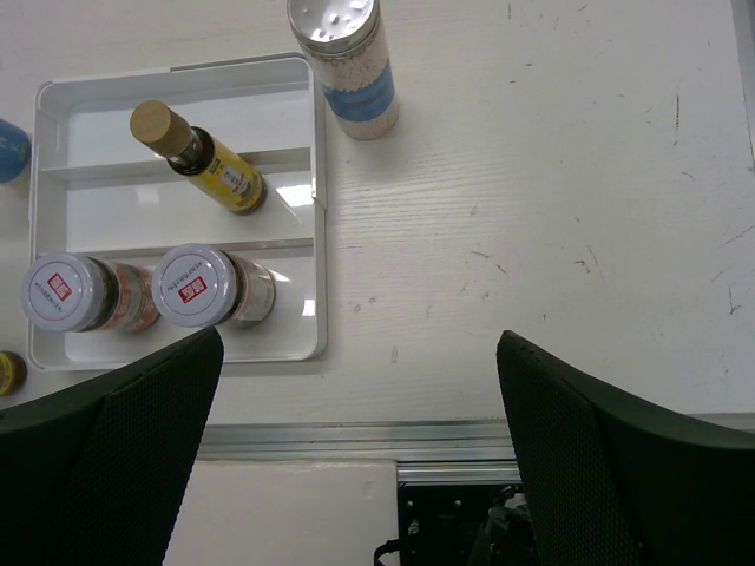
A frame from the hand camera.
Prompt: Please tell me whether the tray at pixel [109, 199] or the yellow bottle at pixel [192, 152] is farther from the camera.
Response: tray

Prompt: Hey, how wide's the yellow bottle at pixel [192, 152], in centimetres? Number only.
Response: 3.4

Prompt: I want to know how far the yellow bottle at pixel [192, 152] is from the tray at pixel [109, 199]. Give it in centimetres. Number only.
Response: 19.1

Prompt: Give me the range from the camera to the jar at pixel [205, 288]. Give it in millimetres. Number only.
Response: 328

